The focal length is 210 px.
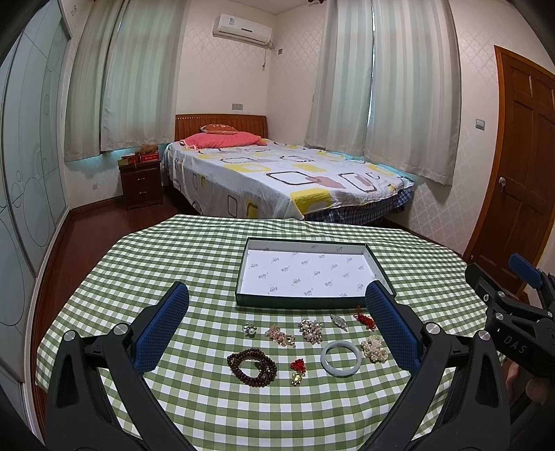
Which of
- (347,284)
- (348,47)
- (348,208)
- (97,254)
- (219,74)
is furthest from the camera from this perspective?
(219,74)

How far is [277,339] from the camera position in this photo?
321 mm

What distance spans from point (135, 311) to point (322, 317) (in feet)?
1.195

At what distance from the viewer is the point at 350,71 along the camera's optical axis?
167.9cm

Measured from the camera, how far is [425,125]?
4.362 ft

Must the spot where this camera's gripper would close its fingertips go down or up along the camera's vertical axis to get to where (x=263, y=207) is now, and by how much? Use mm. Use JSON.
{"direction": "up", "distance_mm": 105}

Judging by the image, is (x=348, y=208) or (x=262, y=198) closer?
(x=262, y=198)

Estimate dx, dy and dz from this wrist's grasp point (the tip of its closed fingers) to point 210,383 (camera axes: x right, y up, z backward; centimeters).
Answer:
(-9.7, -19.5, -10.3)

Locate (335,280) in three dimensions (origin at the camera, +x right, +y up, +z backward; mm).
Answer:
(135, -132, -471)

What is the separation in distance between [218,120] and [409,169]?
7.444 feet

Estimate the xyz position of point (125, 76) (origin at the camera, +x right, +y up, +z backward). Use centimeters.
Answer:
(-161.3, 156.0, -141.4)

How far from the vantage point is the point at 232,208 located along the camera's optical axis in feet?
3.614

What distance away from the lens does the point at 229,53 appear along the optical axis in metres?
2.138

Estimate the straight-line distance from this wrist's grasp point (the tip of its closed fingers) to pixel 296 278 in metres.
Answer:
0.358

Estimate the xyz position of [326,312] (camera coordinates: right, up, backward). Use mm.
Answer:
(96, -173, -384)

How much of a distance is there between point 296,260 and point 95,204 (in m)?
2.498

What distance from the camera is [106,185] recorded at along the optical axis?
183.5 cm

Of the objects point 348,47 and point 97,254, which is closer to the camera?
point 97,254

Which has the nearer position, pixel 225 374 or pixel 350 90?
pixel 225 374

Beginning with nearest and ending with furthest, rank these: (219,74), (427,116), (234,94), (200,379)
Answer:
(200,379) < (427,116) < (219,74) < (234,94)

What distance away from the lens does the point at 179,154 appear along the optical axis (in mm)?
1773

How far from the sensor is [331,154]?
81.47 inches

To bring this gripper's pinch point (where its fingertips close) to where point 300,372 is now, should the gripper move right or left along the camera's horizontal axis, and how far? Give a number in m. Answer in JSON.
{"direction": "right", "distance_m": 0.034}

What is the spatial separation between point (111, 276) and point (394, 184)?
172.0 cm

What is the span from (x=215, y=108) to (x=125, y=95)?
1206mm

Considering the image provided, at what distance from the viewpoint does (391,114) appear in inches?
60.23

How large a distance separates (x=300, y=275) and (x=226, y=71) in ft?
9.433
